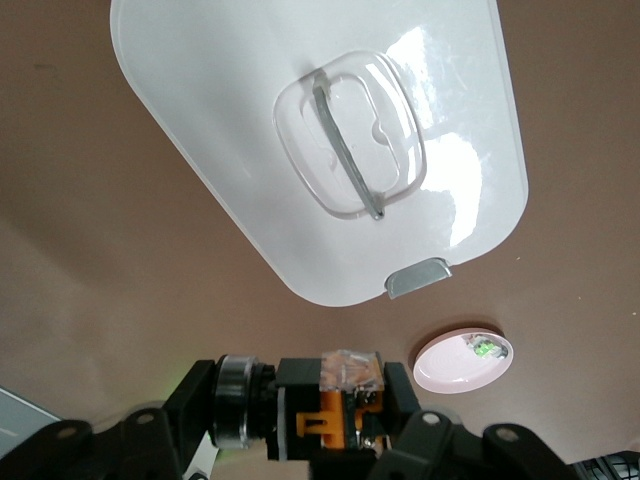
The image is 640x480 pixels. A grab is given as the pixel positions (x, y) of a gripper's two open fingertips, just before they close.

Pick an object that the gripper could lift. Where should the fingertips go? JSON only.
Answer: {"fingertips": [[327, 165], [366, 146]]}

